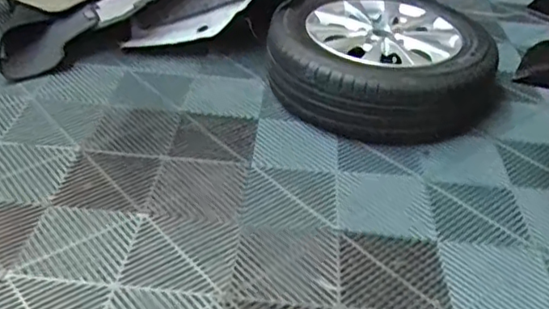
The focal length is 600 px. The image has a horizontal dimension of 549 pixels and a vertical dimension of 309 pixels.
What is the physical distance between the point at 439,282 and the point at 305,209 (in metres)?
0.299

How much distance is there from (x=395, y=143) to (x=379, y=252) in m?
0.385

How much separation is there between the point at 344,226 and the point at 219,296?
295 millimetres

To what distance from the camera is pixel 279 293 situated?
106.2cm

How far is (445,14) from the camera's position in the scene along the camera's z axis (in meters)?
1.639

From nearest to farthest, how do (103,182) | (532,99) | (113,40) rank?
(103,182) → (532,99) → (113,40)

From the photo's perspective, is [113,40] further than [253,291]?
Yes

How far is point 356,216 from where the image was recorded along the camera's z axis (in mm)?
1222

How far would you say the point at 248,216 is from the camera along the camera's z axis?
1231 millimetres

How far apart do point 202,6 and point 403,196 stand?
1020 mm

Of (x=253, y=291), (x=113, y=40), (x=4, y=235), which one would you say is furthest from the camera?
(x=113, y=40)

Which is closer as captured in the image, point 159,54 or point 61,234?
point 61,234

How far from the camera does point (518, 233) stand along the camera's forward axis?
3.964 ft

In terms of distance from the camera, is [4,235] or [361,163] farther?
[361,163]

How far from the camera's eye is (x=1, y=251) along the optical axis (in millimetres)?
1175

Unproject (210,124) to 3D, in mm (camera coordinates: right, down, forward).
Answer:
(-163, -77, 1526)

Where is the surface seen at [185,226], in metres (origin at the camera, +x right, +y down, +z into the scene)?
(-0.179, 0.146, 1.210)

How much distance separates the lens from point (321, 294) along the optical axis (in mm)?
1064

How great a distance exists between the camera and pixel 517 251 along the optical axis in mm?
1170

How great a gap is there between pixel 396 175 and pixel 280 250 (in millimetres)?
355

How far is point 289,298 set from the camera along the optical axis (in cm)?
105.7

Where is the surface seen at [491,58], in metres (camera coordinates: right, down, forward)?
(0.534, -0.236, 1.480)

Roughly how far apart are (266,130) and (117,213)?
0.439m
